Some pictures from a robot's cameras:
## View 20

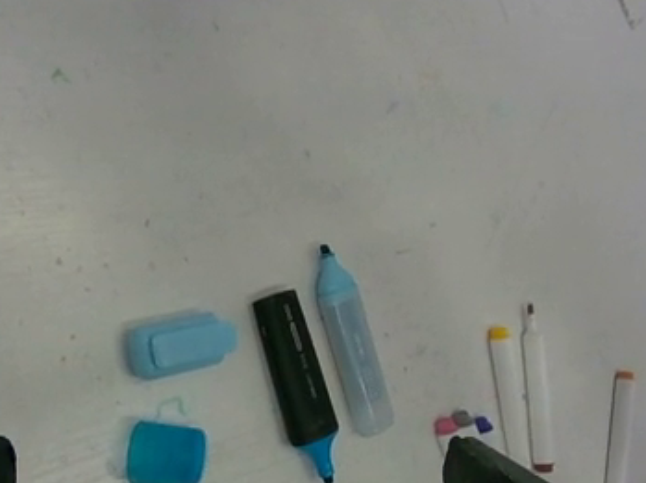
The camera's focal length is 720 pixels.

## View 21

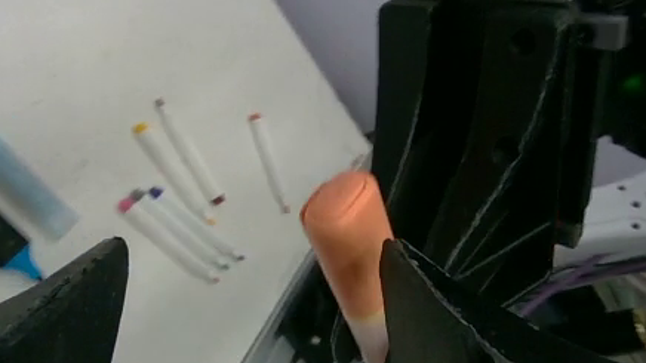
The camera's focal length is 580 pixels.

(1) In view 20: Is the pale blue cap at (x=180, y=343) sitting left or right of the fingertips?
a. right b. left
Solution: b.
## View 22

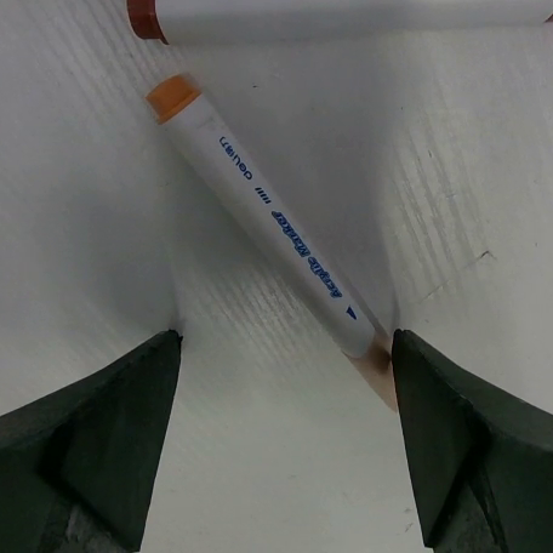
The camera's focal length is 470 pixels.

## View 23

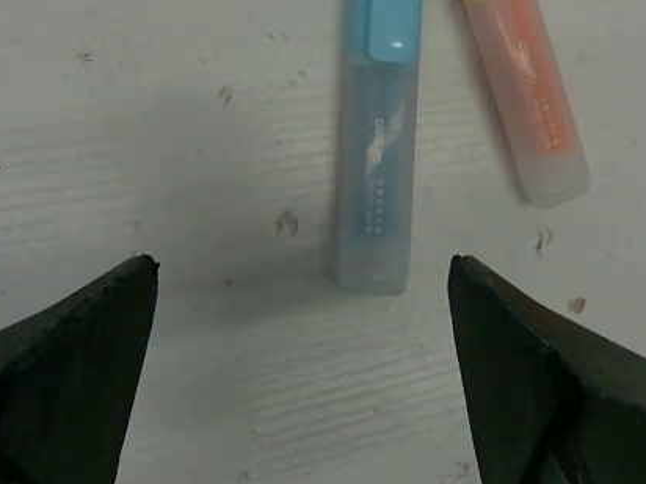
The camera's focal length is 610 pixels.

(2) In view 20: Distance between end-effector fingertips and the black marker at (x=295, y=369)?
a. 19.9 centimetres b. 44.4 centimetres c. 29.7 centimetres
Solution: a.
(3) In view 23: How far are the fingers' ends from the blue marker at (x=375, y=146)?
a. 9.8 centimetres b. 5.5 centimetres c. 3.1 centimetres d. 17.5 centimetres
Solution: b.
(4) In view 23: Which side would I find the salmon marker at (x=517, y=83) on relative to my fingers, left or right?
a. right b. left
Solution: a.
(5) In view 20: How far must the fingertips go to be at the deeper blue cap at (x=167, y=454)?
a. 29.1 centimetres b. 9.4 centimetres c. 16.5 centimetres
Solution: c.
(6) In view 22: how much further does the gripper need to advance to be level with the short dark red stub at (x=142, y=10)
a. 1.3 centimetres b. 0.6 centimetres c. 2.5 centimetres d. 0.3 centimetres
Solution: c.
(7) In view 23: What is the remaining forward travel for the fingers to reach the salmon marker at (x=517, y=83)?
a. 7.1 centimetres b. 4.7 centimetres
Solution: a.
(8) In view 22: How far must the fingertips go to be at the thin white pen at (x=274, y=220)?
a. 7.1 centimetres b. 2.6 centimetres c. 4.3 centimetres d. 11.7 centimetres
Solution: c.
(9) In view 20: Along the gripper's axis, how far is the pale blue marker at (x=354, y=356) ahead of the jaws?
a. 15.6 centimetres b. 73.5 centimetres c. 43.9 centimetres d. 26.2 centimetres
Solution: a.
